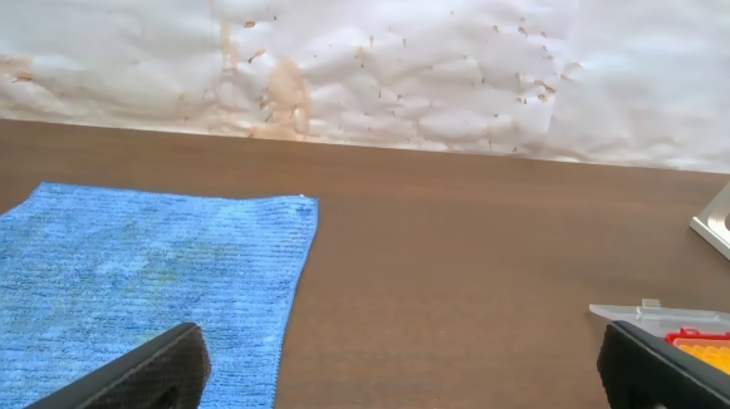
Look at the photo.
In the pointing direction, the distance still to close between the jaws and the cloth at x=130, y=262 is 20.1 centimeters.
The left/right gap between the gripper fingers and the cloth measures 24.1 centimeters left.
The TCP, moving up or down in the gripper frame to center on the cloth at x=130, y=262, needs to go 13.2 centimeters down.
